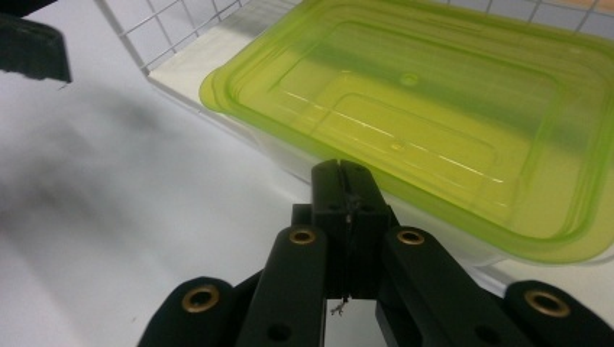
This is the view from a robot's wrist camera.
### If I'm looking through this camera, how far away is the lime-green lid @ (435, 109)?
14.8cm

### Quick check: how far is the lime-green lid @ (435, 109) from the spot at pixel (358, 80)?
4.2cm

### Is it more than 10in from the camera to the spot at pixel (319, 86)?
No

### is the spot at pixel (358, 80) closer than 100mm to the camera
No

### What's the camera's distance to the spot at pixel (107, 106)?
24.0cm

